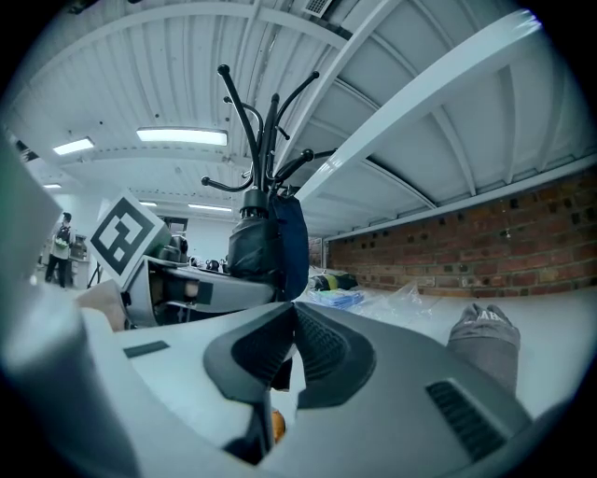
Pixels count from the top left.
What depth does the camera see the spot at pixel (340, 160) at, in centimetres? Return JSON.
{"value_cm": 28.4}
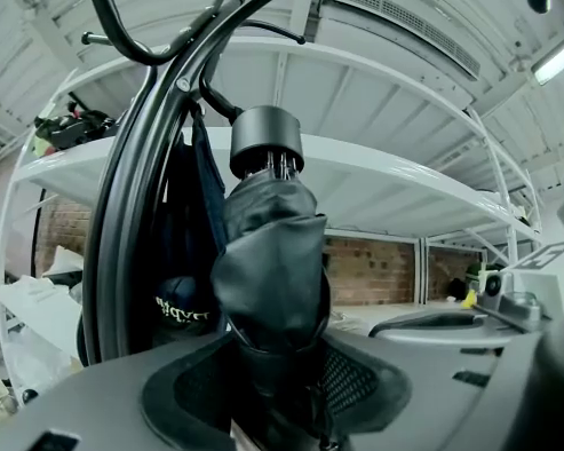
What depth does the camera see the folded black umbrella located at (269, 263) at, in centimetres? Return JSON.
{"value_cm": 7.3}
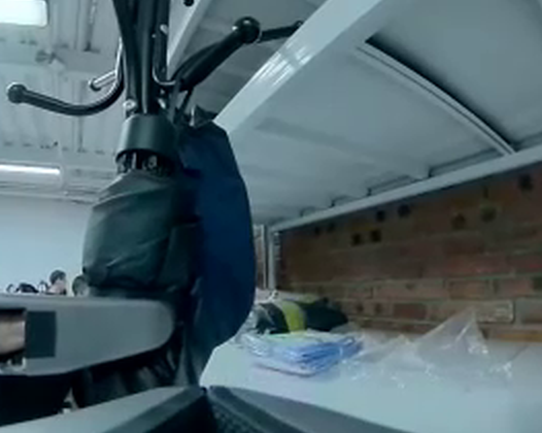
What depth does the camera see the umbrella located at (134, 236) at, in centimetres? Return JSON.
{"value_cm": 16.7}
